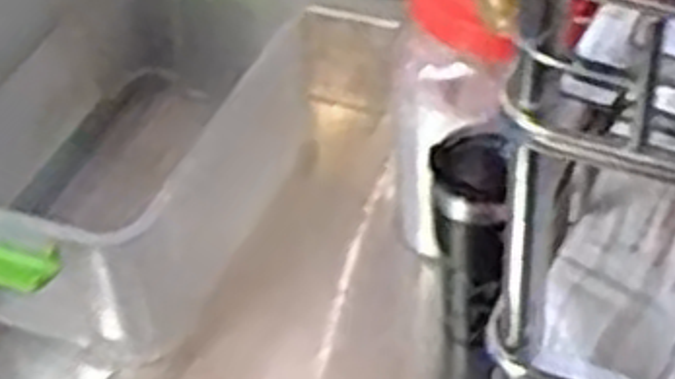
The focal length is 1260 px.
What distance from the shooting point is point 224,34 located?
1.19m

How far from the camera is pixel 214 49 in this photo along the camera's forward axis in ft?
3.92

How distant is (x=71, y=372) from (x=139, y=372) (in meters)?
0.06

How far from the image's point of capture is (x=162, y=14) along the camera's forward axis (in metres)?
1.13

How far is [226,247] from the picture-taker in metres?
1.04

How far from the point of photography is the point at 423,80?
89.9 cm

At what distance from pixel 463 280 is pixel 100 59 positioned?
38.9 centimetres

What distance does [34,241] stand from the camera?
0.85 metres

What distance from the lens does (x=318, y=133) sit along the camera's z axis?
1.11 metres

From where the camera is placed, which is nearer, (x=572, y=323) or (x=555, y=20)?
(x=555, y=20)

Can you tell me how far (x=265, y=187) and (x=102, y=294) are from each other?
0.551 feet

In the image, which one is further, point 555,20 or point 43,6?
point 43,6

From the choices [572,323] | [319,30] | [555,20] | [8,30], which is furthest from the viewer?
[319,30]

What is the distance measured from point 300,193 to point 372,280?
0.420ft

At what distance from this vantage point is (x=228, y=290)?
1.04 meters

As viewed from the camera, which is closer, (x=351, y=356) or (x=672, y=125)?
(x=672, y=125)

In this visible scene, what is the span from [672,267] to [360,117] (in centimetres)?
37.9

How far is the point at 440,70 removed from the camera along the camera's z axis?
89.2 cm

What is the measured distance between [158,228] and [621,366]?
16.19 inches

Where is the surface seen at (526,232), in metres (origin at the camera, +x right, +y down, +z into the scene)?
(0.093, 0.021, 0.621)

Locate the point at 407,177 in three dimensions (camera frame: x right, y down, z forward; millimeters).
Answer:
(52, -9, 943)

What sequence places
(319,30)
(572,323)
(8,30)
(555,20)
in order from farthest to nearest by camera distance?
(319,30)
(8,30)
(572,323)
(555,20)

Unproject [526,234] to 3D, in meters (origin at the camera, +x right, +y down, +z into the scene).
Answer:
(0.094, 0.022, 0.622)
